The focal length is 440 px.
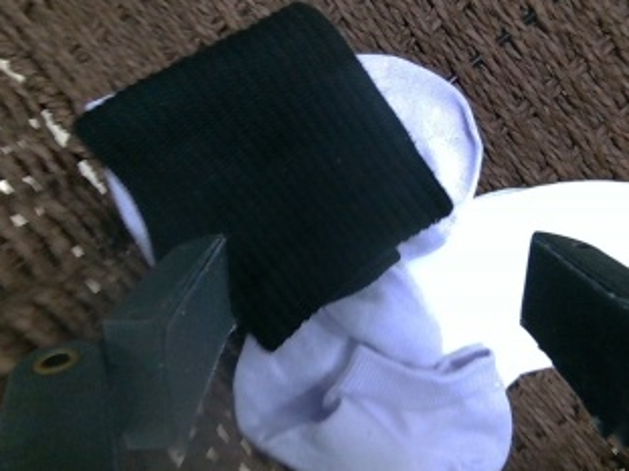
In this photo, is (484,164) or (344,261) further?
(484,164)

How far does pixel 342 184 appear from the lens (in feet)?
0.406

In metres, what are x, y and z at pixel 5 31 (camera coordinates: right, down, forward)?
(-0.117, -0.078, 0.172)

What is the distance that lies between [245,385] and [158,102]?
0.102 meters

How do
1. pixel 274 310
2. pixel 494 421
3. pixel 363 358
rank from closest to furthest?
pixel 274 310 → pixel 363 358 → pixel 494 421

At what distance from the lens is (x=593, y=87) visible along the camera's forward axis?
16.5 cm

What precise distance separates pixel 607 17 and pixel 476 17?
50 millimetres

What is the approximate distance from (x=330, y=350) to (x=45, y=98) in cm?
14.6

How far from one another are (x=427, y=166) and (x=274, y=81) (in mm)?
49

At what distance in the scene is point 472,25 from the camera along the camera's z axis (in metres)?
0.164

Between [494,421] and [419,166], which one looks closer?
[419,166]

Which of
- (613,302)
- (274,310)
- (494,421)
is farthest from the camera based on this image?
(494,421)

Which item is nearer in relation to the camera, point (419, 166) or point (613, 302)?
point (613, 302)

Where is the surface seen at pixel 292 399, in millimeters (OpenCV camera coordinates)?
(-8, 60, 162)

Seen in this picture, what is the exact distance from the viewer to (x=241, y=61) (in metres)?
0.120

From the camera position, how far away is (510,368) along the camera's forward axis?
7.23 inches

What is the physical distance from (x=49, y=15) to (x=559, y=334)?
7.85 inches

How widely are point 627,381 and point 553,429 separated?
159mm

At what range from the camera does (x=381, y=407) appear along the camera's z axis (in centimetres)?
16.4

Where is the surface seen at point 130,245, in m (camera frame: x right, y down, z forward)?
(-0.071, 0.004, 0.173)

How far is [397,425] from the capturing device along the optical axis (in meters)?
0.167

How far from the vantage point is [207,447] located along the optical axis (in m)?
0.140

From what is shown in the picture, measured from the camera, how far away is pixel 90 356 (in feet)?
0.208
